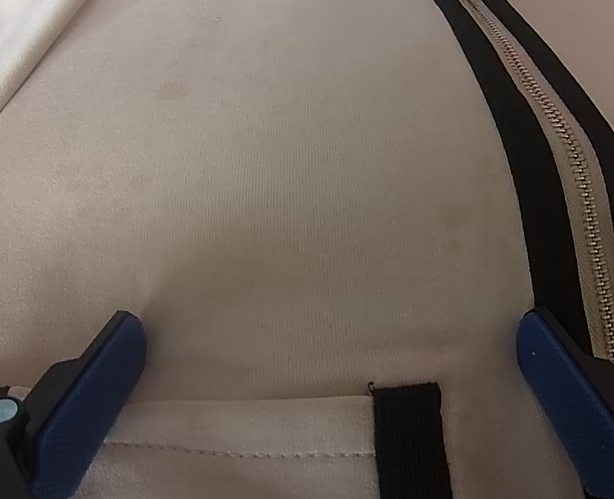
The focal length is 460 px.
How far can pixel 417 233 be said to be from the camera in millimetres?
96

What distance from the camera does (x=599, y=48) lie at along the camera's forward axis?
0.464 ft

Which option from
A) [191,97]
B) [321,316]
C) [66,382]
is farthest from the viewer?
[191,97]

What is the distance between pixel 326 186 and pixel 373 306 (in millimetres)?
29

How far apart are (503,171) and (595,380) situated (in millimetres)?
58

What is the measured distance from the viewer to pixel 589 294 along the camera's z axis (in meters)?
0.085

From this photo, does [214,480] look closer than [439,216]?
Yes

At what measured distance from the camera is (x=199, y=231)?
0.094m

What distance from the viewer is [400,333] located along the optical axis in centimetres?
8.6

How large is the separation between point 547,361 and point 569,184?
4.6 centimetres

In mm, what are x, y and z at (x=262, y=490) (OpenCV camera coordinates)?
(-8, 42, 71)

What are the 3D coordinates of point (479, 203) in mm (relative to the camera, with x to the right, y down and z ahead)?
(40, -10, 100)

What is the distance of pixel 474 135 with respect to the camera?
10.9 centimetres

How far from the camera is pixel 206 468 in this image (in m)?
0.073

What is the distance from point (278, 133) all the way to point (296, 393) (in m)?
0.061

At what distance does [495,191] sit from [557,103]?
1.59 inches

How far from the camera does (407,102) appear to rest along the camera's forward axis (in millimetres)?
115

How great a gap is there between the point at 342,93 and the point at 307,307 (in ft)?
0.197

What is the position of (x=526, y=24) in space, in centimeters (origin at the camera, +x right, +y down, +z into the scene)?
(8.4, -8.4, 14.3)

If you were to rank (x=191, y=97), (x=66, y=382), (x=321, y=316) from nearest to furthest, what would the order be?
(x=66, y=382) → (x=321, y=316) → (x=191, y=97)

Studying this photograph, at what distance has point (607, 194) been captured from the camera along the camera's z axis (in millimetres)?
94

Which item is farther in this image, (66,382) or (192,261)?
(192,261)

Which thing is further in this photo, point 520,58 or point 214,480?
point 520,58
